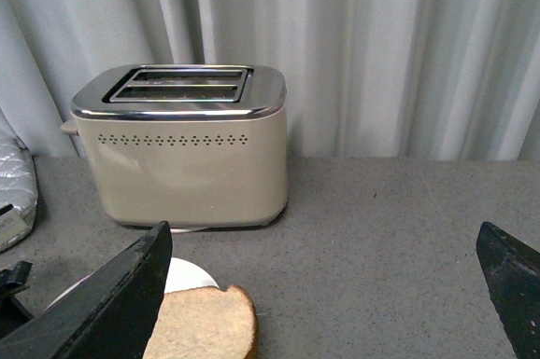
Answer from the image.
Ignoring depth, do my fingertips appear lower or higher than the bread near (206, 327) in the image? Higher
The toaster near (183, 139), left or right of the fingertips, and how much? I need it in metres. 0.123 metres to the left
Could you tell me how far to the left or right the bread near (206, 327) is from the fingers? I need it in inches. 3.3 inches to the left
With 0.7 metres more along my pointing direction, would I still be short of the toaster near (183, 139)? No
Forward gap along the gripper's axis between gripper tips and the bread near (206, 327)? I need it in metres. Roughly 0.139 metres
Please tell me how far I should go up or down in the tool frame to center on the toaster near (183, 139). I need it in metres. 0.128 metres down
